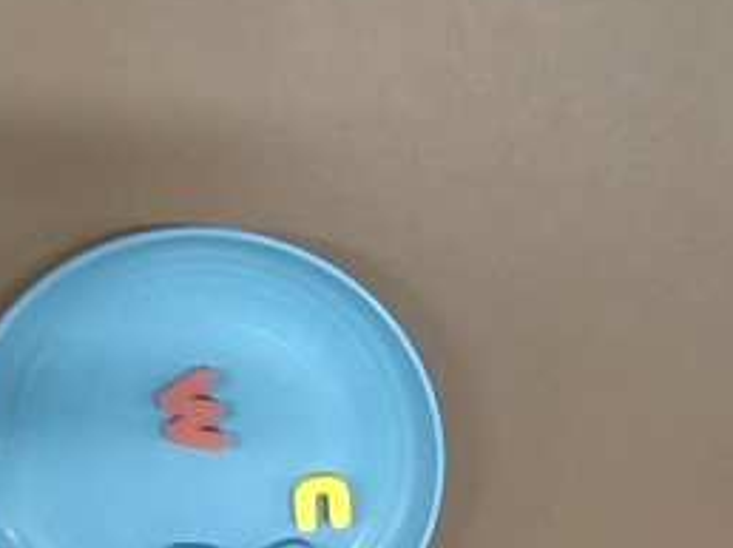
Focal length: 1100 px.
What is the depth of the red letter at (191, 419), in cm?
45.9
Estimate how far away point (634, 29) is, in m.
0.434
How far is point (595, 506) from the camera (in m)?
0.484
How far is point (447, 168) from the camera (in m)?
0.444
